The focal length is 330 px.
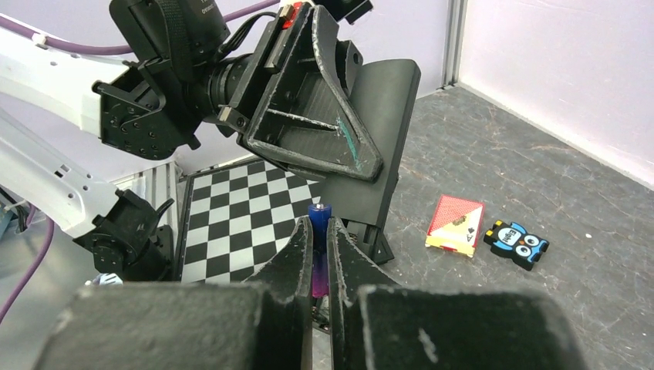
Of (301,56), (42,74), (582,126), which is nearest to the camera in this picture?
(301,56)

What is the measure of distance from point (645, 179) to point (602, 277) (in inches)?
8.83

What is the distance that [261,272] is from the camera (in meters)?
0.087

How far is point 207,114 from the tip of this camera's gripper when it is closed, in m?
0.172

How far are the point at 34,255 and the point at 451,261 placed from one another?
0.700 metres

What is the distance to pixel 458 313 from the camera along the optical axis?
3.2 centimetres

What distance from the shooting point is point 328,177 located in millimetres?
185

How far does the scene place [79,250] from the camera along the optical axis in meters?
0.582

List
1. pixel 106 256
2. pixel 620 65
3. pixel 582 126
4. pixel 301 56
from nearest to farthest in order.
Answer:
pixel 301 56 → pixel 106 256 → pixel 620 65 → pixel 582 126

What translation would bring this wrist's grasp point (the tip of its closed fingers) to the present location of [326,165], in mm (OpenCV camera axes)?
(2, -28, 29)

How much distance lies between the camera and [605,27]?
0.516 m

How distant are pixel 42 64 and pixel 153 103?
89 millimetres

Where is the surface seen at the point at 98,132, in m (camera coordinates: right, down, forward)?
(-0.197, -0.046, 0.286)

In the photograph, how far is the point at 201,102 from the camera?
267 millimetres

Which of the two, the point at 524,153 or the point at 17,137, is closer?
the point at 17,137

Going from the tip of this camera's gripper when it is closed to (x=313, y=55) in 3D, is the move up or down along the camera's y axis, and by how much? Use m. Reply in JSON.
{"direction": "up", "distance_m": 0.100}

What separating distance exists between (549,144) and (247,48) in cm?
59.8

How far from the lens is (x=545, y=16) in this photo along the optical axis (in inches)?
23.44

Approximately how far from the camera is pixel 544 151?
0.598 meters

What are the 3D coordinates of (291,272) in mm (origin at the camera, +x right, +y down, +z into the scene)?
(-9, 22, 85)

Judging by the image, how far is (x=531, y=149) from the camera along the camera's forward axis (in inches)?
23.83

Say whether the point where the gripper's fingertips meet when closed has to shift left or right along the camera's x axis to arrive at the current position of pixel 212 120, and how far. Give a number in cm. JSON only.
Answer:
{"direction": "left", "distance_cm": 9.2}

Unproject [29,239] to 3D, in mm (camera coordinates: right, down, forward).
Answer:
(-554, 100, 619)

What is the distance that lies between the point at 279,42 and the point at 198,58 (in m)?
0.075

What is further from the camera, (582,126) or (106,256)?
(582,126)

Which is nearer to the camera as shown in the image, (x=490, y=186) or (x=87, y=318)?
(x=87, y=318)

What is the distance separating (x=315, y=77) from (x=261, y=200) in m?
0.397
